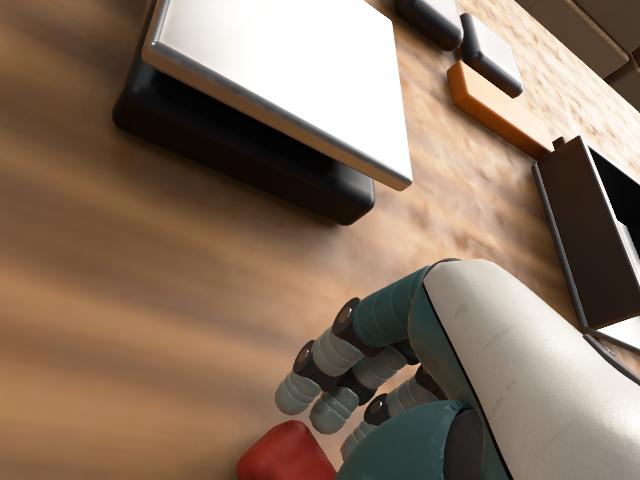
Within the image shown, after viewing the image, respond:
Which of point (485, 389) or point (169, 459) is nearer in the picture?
point (485, 389)

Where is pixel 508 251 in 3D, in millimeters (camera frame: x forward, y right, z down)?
(402, 150, 9)

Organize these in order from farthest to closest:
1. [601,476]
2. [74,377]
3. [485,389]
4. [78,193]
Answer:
[78,193], [74,377], [485,389], [601,476]

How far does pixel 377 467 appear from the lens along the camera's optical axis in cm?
9.7

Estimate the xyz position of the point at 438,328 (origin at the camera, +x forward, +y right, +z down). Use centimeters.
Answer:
(11.7, 2.8, 2.1)

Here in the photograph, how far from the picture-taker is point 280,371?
22.4 centimetres

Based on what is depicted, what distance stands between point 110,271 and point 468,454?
0.512 ft

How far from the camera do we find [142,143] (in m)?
0.235

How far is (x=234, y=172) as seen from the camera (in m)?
0.248

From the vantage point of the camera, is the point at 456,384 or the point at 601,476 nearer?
the point at 601,476

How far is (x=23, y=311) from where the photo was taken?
6.81 inches

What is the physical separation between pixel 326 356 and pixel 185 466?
6.5cm

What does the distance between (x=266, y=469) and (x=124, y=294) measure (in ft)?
0.279

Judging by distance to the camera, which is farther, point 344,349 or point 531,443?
point 344,349

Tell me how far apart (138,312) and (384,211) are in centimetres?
17.7

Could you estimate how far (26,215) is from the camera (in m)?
0.188

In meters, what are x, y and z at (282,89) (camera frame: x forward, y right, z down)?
(0.224, -0.017, -0.067)

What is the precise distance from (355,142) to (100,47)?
0.133 meters

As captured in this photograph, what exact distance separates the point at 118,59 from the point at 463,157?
0.941ft

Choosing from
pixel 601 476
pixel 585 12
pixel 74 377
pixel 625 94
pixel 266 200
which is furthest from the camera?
pixel 625 94

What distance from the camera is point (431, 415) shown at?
9.7 centimetres

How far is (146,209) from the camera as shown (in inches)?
8.68

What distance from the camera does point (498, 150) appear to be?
48.2 cm
